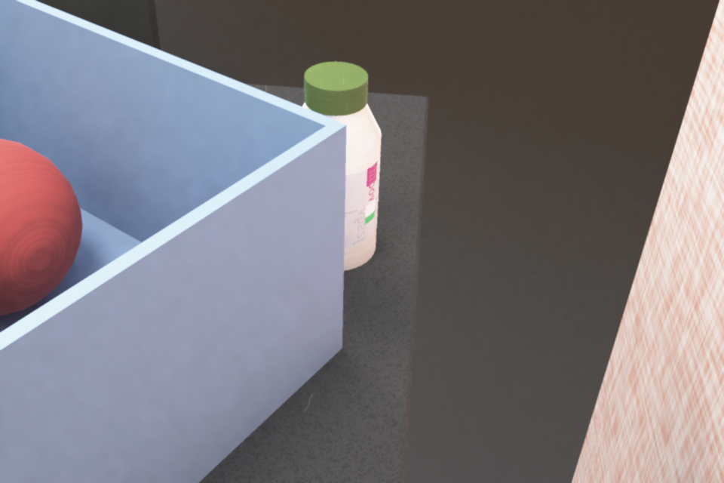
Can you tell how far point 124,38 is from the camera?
367mm

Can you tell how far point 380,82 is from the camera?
2120mm

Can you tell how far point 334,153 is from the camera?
313mm

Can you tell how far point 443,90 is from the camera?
2098mm

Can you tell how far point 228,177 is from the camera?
364mm

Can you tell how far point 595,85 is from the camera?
2143mm

